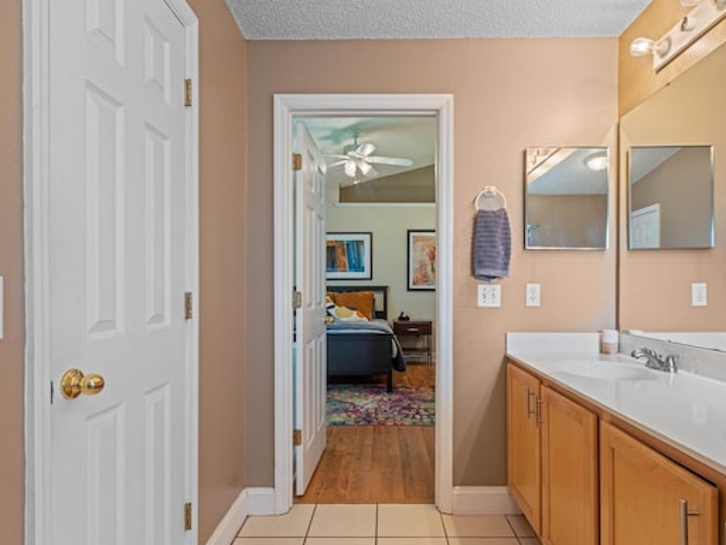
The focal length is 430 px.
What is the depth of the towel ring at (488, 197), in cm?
222.9
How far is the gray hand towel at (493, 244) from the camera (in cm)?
215.8
